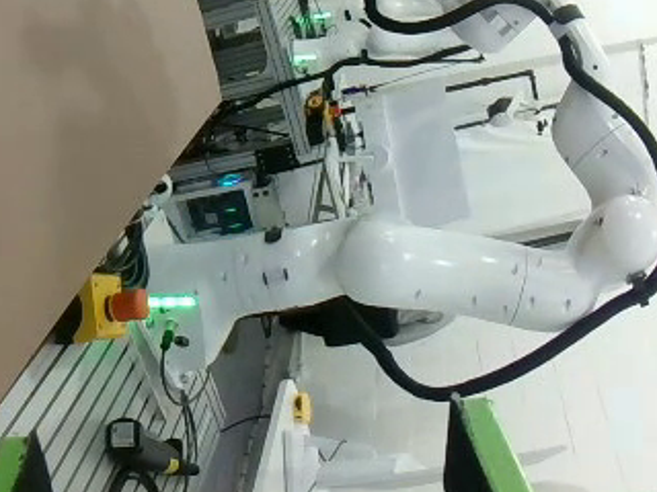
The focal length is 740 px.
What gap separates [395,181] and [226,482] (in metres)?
1.78

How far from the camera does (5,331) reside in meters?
0.49

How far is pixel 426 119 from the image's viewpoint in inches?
112.28

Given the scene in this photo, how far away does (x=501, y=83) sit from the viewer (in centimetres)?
397.9

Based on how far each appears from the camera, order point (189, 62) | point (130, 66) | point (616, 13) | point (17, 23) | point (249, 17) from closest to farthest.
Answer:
1. point (17, 23)
2. point (130, 66)
3. point (189, 62)
4. point (249, 17)
5. point (616, 13)

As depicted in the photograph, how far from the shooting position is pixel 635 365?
3.56m

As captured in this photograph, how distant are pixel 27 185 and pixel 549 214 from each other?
4.09m

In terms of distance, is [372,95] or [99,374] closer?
[99,374]

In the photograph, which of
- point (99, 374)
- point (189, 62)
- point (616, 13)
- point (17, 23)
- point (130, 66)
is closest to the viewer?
point (17, 23)

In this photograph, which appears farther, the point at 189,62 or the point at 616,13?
the point at 616,13

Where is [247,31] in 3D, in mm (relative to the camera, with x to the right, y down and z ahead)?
(-312, -854, 2879)

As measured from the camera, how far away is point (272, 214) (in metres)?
3.04

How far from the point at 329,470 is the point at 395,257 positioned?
514mm

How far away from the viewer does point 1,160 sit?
51.1 centimetres

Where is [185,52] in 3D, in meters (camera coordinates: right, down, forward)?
(-0.190, -0.262, 0.972)

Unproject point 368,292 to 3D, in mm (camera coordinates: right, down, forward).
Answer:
(51, 58, 935)

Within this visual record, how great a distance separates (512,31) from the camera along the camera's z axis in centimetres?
105.5

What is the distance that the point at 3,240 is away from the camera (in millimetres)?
502

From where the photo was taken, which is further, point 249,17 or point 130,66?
point 249,17

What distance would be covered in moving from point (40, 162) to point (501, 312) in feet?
2.02

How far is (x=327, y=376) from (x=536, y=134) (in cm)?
180.8

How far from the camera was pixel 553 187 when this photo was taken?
4247 millimetres

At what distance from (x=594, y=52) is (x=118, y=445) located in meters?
0.82
